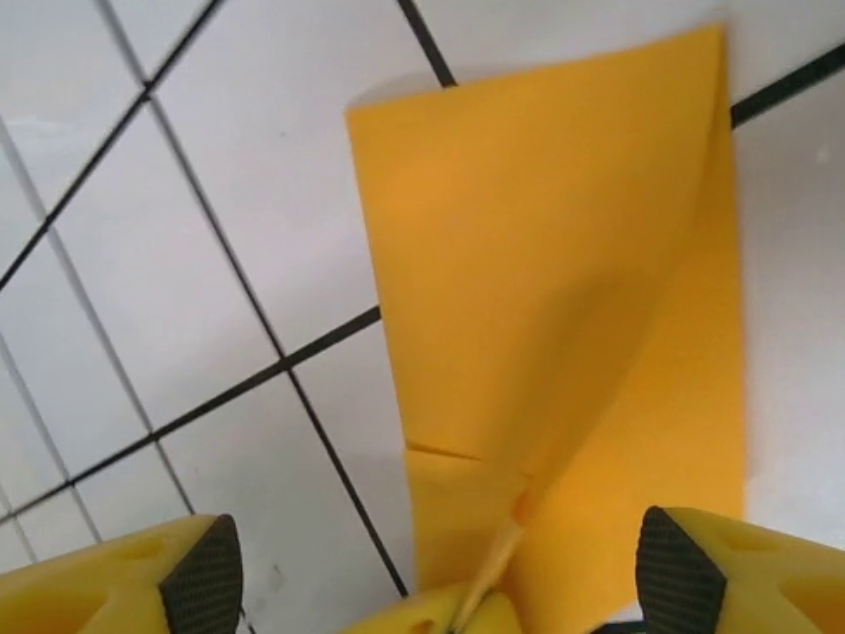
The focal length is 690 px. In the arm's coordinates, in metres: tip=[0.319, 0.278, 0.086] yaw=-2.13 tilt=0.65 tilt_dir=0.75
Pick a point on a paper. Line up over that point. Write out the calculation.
Paper: pixel (563, 271)
Going straight down, the gripper lands at: (636, 363)
Gap right in the image ≈ -0.018 m
Gap up in the image ≈ 0.019 m
Image right, in the arm's axes = (cos(yaw), sin(yaw)) = (cos(-2.13), sin(-2.13)) = (-0.531, -0.848)
Image up, in the arm's axes = (-sin(yaw), cos(yaw)) = (0.848, -0.531)
Move = gap right × image right + gap up × image up = -0.018 × (-0.531, -0.848) + 0.019 × (0.848, -0.531) = (0.026, 0.005) m
Goal = tip + move = (0.319, 0.278) + (0.026, 0.005) = (0.345, 0.283) m
Length of the move = √(0.026² + 0.005²) = 0.026 m
Lined up before moving (within 0.02 m)? 0.026 ≥ 0.02, so no
